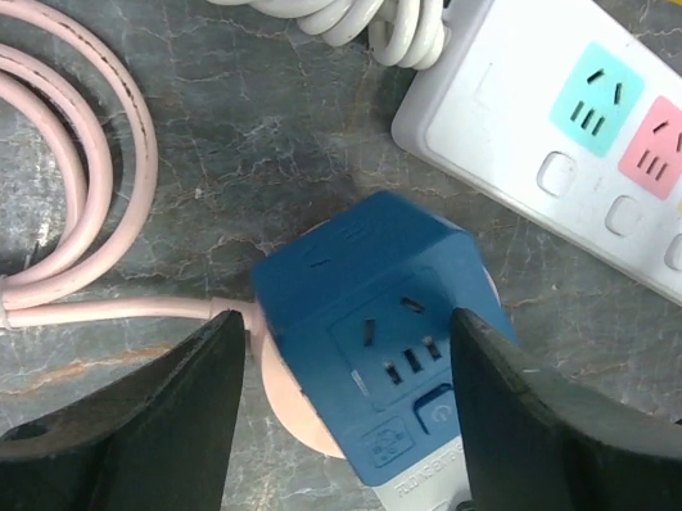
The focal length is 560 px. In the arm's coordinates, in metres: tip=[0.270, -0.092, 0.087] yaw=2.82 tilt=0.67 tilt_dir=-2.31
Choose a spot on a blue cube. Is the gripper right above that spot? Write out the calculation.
Blue cube: at (376, 331)
Going straight down, the gripper lands at: (344, 324)
Error right in the picture ≈ 0.006 m
Error up in the picture ≈ 0.001 m
Picture right, in the arm's axes = (cos(yaw), sin(yaw)) = (cos(2.82), sin(2.82)) = (-0.949, 0.316)
Picture up, in the arm's axes = (-sin(yaw), cos(yaw)) = (-0.316, -0.949)
Move = error right × picture right + error up × picture up = 0.006 × (-0.949, 0.316) + 0.001 × (-0.316, -0.949) = (-0.006, 0.001) m
Goal = tip + move = (0.270, -0.092) + (-0.006, 0.001) = (0.264, -0.091) m
Distance to move = √((-0.006)² + 0.001²) = 0.006 m
Lined up (within 0.02 m)? 0.006 < 0.02, so yes
